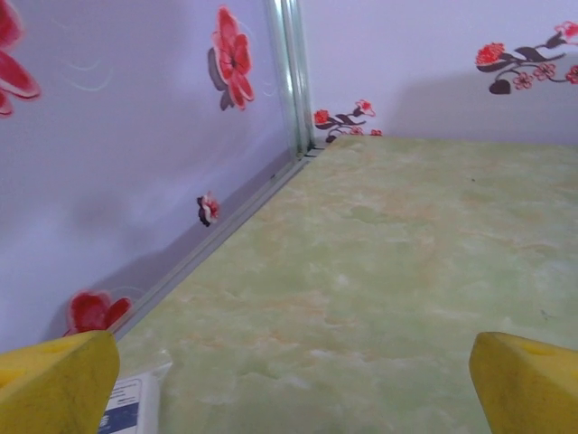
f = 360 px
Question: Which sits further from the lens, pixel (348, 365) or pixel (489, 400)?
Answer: Of pixel (489, 400) and pixel (348, 365), the one farther from the camera is pixel (348, 365).

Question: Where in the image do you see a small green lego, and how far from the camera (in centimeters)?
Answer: I can't tell, because I don't see any small green lego.

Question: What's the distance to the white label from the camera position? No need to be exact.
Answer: In camera coordinates, the white label has a depth of 19 cm.

